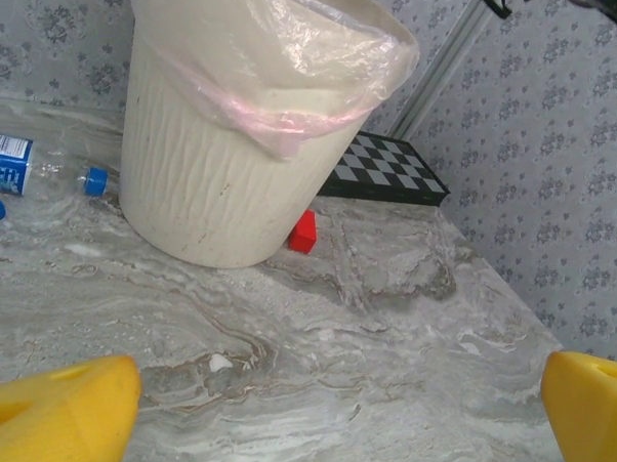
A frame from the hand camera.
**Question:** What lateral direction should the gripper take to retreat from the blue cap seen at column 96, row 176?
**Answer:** right

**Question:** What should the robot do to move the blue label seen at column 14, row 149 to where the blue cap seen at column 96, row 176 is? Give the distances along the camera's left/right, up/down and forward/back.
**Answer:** 0.051 m right, 0.021 m down, 0.050 m forward

